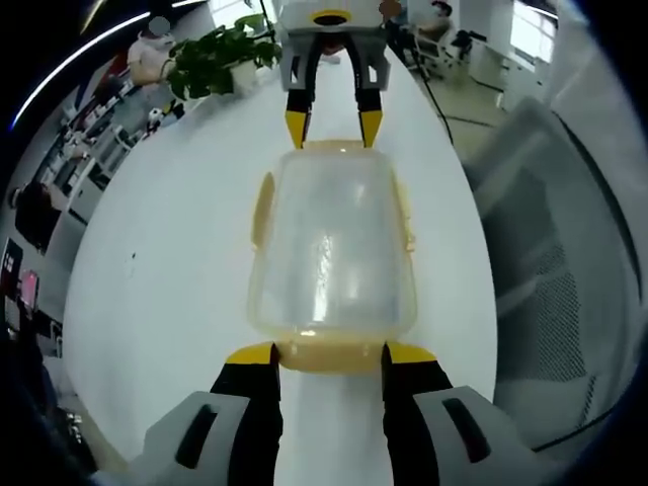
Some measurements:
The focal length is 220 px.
line length the end latch located at (329, 354) to the white table located at (172, 263): 0.293 m
depth reading for the end latch located at (329, 354): 0.110 m
estimated depth of the white table located at (172, 263): 0.269 m
larger camera distance point (185, 308) or point (333, 394): point (185, 308)
farther object (point (167, 142) | point (418, 311)): point (167, 142)
greater camera distance (point (484, 181), point (455, 269)): point (484, 181)
